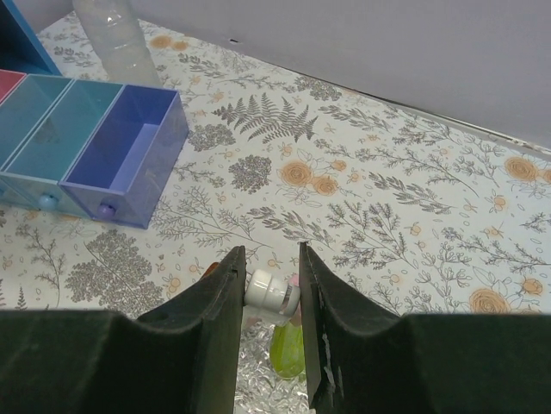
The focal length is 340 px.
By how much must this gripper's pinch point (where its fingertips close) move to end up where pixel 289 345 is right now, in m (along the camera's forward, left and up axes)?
(0.049, -0.010, -0.060)

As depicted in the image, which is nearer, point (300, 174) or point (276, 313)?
point (276, 313)

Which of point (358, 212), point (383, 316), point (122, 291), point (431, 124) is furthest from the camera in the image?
point (431, 124)

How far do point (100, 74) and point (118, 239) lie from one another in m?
0.33

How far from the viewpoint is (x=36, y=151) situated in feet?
1.32

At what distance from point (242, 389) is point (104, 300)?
17.7 centimetres

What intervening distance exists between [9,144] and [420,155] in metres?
0.55

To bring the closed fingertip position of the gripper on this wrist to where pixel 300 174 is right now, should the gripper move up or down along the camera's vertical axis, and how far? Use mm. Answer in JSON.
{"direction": "up", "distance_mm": 66}

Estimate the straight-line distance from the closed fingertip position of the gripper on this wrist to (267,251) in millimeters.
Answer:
240

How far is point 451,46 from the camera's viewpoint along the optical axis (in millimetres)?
434

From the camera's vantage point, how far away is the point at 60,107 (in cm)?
42.9

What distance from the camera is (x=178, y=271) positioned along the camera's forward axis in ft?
1.24

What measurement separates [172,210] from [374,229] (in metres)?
0.25

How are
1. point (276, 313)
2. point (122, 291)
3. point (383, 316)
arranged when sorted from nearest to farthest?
point (383, 316), point (276, 313), point (122, 291)

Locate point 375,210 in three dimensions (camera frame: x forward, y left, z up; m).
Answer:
(0.410, -0.121, 0.001)

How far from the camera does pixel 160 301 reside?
0.36 meters

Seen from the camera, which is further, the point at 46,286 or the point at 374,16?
the point at 374,16

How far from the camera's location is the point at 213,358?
0.07 metres

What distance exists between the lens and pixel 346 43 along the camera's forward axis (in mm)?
502

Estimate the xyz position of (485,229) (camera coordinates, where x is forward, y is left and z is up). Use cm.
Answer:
(39.1, -24.5, -2.2)

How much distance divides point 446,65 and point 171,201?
0.41 meters

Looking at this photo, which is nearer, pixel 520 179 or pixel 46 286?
pixel 46 286

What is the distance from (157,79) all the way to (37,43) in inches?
8.26

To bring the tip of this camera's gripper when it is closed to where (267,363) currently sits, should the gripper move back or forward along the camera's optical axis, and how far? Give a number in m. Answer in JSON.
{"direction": "forward", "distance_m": 0.170}

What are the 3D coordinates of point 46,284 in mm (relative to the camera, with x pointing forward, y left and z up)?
(376, 257, -82)

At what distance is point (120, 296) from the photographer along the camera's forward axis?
36.5 centimetres

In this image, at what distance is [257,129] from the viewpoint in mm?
488
